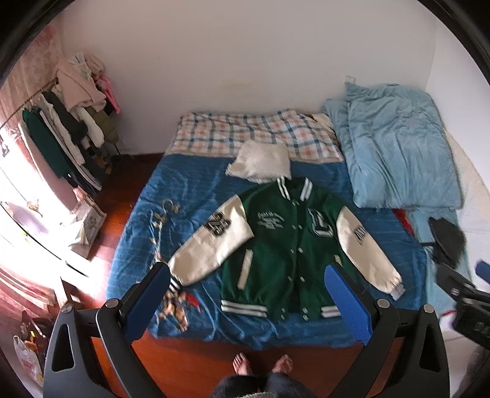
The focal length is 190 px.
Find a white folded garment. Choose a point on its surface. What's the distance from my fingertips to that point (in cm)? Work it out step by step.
Where the fingertips would meet: pixel (247, 256), depth ≈ 13.1 cm
White folded garment: pixel (260, 162), depth ≈ 93.7 cm
Ahead = object depth - fingertip depth = 93.7 - 13.1 = 80.6 cm
Right of the fingertips ≈ 6.4 cm
Down from the fingertips ≈ -26.2 cm
Total distance = √(ahead² + right² + down²) = √(80.6² + 6.4² + (-26.2)²) = 85.0 cm
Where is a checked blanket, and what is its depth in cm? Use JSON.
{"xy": [251, 132], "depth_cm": 118.8}
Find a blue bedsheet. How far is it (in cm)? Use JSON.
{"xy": [190, 196], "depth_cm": 89.7}
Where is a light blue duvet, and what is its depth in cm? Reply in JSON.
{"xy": [395, 147], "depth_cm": 84.0}
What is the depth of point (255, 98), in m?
1.262
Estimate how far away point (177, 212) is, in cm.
84.5
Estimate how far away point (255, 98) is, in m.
1.258
